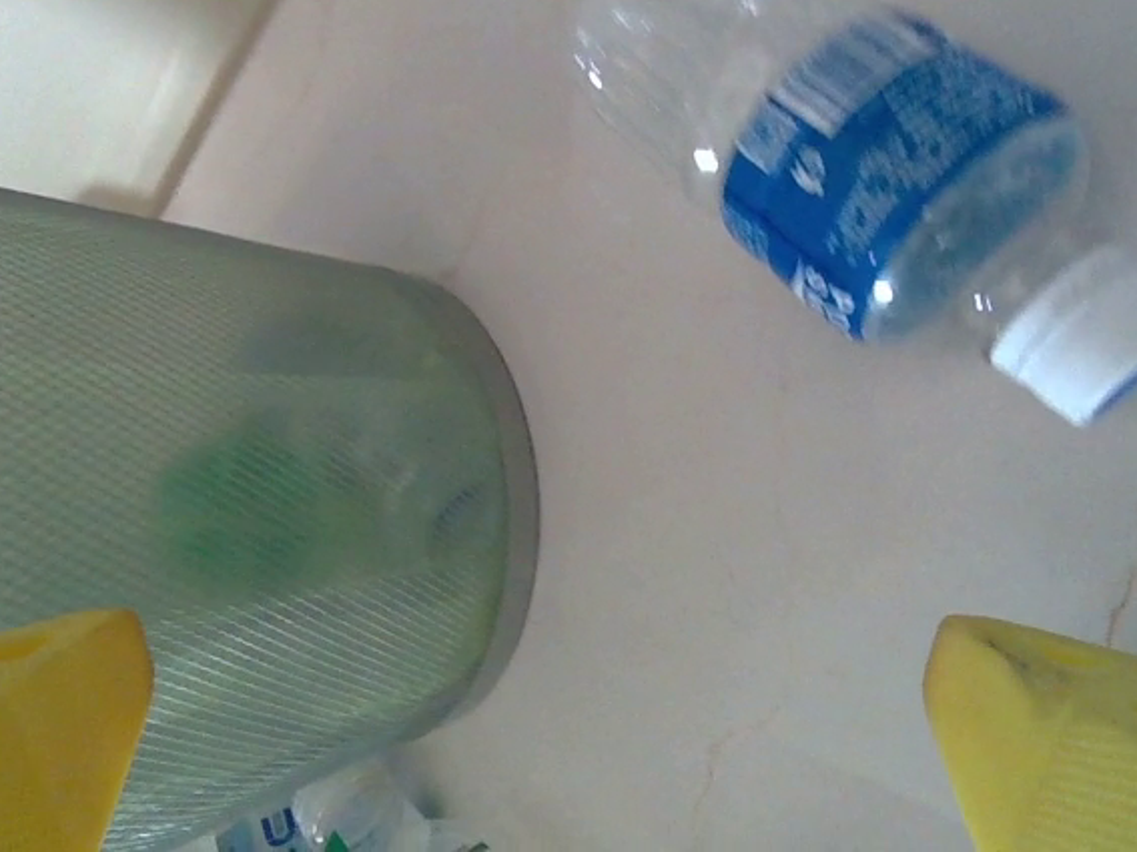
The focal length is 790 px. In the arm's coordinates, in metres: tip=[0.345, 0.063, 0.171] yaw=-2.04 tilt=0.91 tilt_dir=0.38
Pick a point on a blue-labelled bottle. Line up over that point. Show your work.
Blue-labelled bottle: at (913, 191)
Going straight down, the gripper lands at: (948, 537)
Error right in the image ≈ 0.016 m, after correcting for the viewing angle (in raw pixels, the point is left of the landing spot)
Error up in the image ≈ 0.073 m
Image right, in the arm's axes = (cos(yaw), sin(yaw)) = (cos(-2.04), sin(-2.04)) = (-0.452, -0.892)
Image up, in the arm's axes = (-sin(yaw), cos(yaw)) = (0.892, -0.452)
Move = error right × image right + error up × image up = 0.016 × (-0.452, -0.892) + 0.073 × (0.892, -0.452) = (0.058, -0.047) m
Goal = tip + move = (0.345, 0.063) + (0.058, -0.047) = (0.403, 0.016) m
Distance to move = √(0.058² + (-0.047)²) = 0.075 m
Lined up to begin with (within 0.02 m)? 0.075 ≥ 0.02, so no
